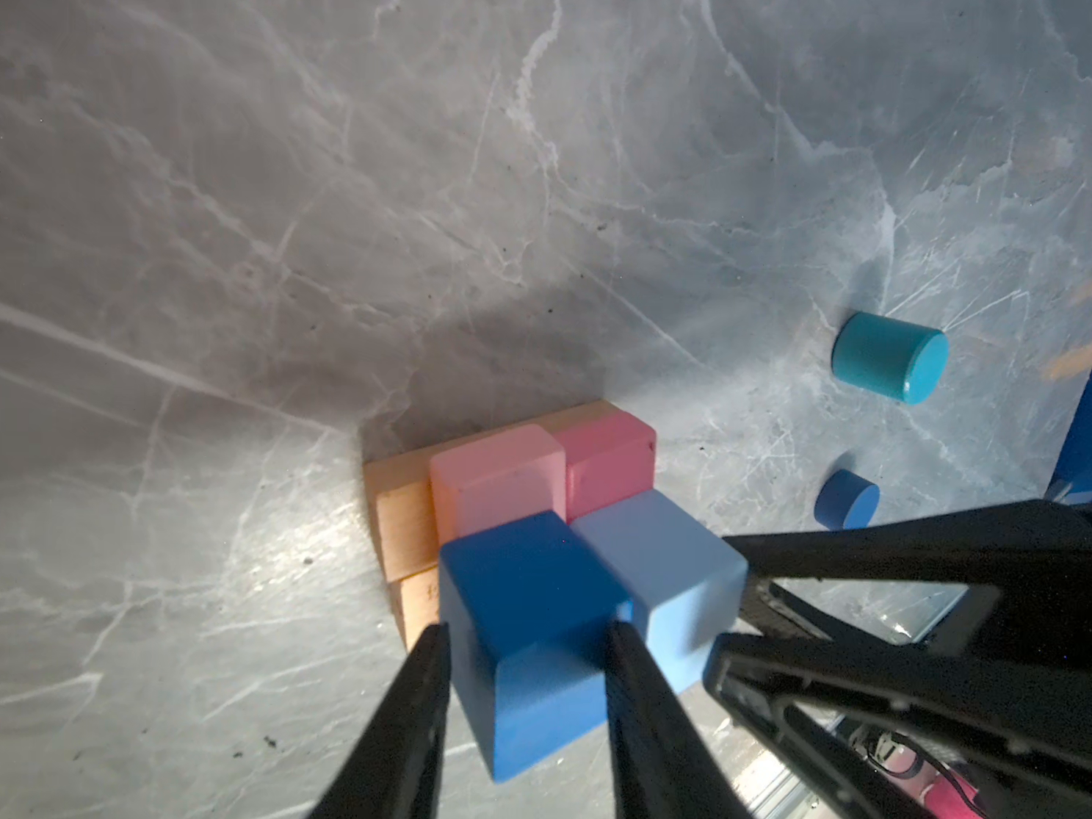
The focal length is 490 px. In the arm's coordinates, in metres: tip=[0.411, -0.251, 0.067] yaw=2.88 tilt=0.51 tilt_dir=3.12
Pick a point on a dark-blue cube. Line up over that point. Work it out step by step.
Dark-blue cube: pixel (519, 586)
Where the gripper would land: (523, 656)
Offset right in the image: about 0.003 m
Offset up in the image: about 0.009 m
Image right, in the arm's axes = (cos(yaw), sin(yaw)) = (cos(2.88), sin(2.88)) = (-0.966, 0.259)
Image up, in the arm's axes = (-sin(yaw), cos(yaw)) = (-0.259, -0.966)
Move = offset right * image right + offset up * image up = 0.003 * (-0.966, 0.259) + 0.009 * (-0.259, -0.966) = (-0.005, -0.008) m
Goal = tip + move = (0.411, -0.251) + (-0.005, -0.008) = (0.406, -0.259) m
Length of the move = sqrt((-0.005)^2 + (-0.008)^2) = 0.009 m
Lined up before the move (within 0.02 m)? 0.009 < 0.02, so yes
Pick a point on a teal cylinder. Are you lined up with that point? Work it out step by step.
Teal cylinder: pixel (891, 355)
Where the gripper would land: (523, 656)
Offset right in the image: about 0.186 m
Offset up in the image: about 0.018 m
Image right, in the arm's axes = (cos(yaw), sin(yaw)) = (cos(2.88), sin(2.88)) = (-0.966, 0.259)
Image up, in the arm's axes = (-sin(yaw), cos(yaw)) = (-0.259, -0.966)
Move = offset right * image right + offset up * image up = 0.186 * (-0.966, 0.259) + 0.018 * (-0.259, -0.966) = (-0.184, 0.031) m
Goal = tip + move = (0.411, -0.251) + (-0.184, 0.031) = (0.227, -0.220) m
Length of the move = sqrt((-0.184)^2 + 0.031^2) = 0.187 m
Lined up (within 0.02 m)? 0.187 >= 0.02, so no
